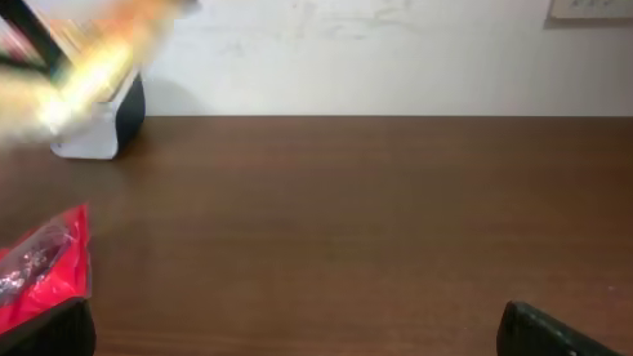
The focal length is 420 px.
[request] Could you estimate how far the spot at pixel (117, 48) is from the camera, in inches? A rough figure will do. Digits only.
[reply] 10
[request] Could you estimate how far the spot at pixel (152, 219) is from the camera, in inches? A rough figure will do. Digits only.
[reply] 16
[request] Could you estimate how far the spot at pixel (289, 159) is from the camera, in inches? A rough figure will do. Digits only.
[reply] 20
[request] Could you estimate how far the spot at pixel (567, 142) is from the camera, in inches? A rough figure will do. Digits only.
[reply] 23
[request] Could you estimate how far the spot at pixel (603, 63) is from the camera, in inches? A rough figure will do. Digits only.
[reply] 24
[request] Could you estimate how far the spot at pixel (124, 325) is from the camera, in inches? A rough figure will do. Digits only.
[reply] 12
